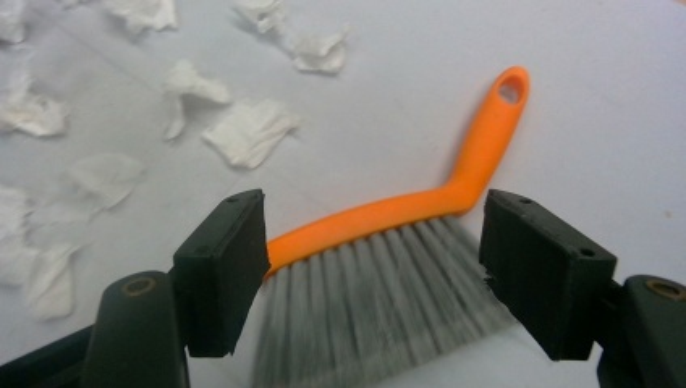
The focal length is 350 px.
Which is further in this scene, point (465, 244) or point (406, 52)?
point (406, 52)

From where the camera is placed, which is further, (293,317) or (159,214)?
(159,214)

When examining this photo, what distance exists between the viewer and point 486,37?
25.0 centimetres

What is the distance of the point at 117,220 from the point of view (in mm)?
185

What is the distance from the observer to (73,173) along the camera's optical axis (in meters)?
0.19

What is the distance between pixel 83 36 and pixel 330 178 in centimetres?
19.5

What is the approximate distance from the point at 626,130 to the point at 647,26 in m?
0.10

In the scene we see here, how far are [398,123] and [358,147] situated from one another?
0.03 metres

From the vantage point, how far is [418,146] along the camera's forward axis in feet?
0.70

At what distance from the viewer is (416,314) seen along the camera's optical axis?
0.16 meters

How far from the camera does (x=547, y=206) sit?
20.2cm

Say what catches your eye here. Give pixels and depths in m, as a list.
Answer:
- brush [405,243]: 0.174 m

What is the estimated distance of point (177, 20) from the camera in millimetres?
240

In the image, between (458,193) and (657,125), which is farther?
(657,125)

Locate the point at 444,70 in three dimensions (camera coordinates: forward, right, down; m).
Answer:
(0.237, 0.069, -0.083)

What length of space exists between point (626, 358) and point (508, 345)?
0.13m

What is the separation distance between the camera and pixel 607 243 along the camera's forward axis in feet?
0.64

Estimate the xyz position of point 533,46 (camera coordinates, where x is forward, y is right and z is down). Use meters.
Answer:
(0.249, 0.136, -0.105)
